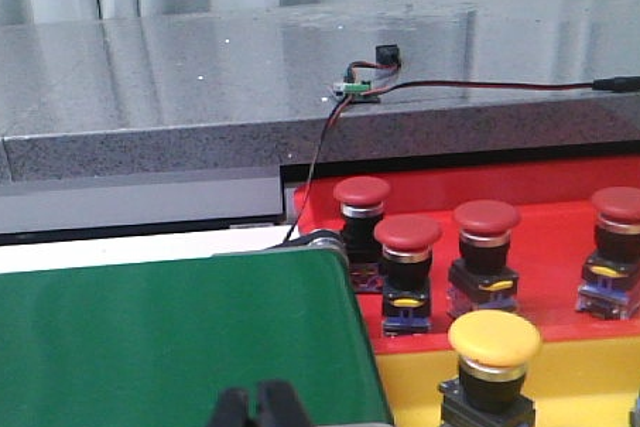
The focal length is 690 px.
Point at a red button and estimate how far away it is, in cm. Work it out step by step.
Position in the image: (411, 234)
Endpoints: (375, 234), (440, 234)
Size in pixels = 440 - 375 = 65 px
Physical size: about 3.6 cm
Depth = focal length * physical size / size in pixels = 690 * 3.6 / 65 = 38.2 cm
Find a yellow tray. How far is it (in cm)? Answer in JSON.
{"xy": [584, 385], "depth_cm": 37.4}
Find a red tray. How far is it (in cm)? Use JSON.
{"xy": [553, 241], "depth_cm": 53.3}
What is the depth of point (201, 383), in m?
0.30
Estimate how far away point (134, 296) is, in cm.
37.2
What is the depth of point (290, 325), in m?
0.34
